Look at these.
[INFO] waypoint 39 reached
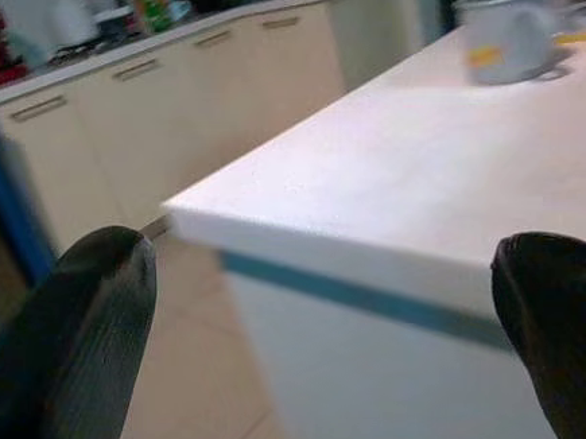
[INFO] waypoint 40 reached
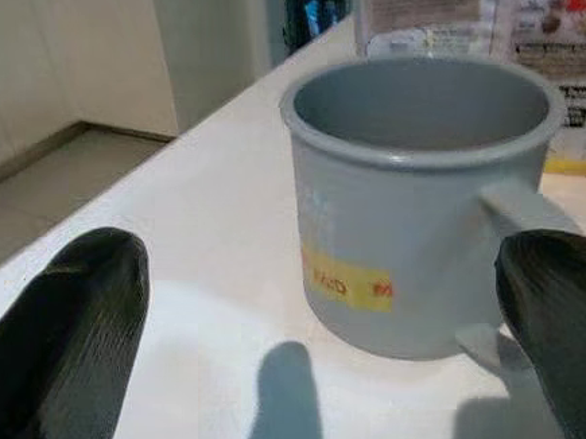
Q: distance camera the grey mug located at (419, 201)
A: 0.140 metres
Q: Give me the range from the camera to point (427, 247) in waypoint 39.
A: 0.295 metres
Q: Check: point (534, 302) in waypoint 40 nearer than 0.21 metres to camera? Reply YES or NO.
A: YES
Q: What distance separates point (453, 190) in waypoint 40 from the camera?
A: 0.137 metres
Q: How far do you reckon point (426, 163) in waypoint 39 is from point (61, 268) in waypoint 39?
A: 0.349 metres
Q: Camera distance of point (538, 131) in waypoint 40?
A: 0.139 metres
